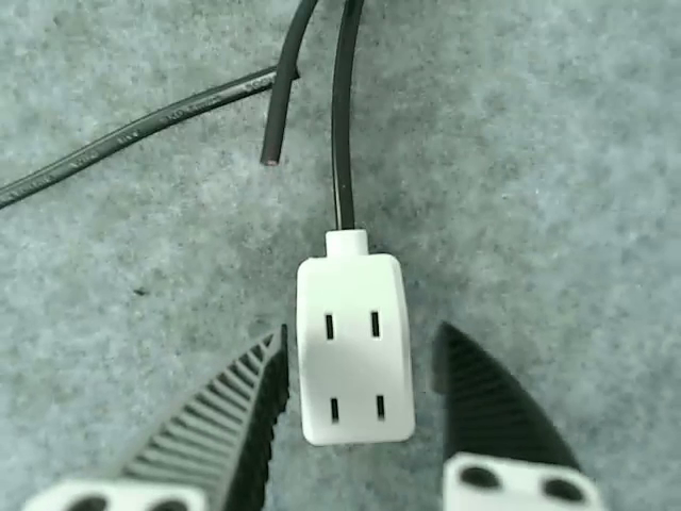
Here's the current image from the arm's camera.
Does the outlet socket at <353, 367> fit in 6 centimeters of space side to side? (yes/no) Yes.
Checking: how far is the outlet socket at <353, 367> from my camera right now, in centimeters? 12.7 centimeters.
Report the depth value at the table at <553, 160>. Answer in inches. 6.0 inches.
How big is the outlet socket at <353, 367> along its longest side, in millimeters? 57 millimeters.
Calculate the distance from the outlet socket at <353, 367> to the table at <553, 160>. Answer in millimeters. 91 millimeters.
